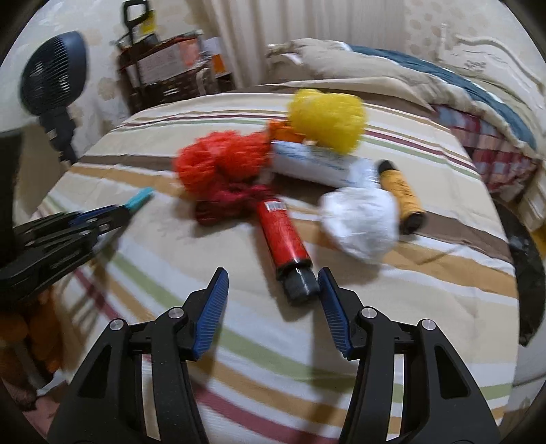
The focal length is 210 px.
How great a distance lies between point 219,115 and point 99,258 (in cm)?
28.2

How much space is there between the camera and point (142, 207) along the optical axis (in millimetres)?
188

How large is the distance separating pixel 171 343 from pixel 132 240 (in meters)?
0.14

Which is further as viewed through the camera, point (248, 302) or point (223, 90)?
point (223, 90)

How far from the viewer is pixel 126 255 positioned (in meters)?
0.15

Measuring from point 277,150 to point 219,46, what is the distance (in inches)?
69.67

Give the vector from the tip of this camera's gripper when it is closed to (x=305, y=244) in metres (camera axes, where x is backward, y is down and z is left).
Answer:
(-0.015, -0.020, -0.021)

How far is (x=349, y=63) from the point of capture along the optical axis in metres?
0.43

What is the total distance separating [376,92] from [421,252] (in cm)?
32.4

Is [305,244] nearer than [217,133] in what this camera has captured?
Yes

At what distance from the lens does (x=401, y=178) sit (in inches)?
5.76

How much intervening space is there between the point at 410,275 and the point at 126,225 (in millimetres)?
249

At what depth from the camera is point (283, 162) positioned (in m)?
0.16

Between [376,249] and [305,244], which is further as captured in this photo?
[305,244]

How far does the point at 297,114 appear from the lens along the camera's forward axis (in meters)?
0.16

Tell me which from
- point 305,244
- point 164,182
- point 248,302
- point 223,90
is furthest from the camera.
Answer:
point 223,90

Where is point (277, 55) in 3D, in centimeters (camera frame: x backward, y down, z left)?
(-100.4, -101.1, -2.0)

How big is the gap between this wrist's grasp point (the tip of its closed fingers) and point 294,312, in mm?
25

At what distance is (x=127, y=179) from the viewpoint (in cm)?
23.1

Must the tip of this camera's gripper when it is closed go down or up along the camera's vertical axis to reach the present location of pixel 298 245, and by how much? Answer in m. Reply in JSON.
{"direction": "up", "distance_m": 0.022}

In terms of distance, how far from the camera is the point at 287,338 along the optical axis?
0.10 metres

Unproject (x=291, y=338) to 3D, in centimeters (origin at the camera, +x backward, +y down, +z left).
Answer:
(-10.5, 6.7, -1.0)

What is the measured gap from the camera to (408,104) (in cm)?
28.2

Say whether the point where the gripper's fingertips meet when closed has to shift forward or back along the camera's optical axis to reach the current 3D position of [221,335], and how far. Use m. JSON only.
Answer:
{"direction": "back", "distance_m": 0.020}

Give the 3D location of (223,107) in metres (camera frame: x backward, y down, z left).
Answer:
(-0.343, -0.209, 0.094)

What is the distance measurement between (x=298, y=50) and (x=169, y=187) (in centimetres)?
98.2

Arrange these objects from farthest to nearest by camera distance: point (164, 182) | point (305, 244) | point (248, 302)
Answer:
1. point (164, 182)
2. point (305, 244)
3. point (248, 302)
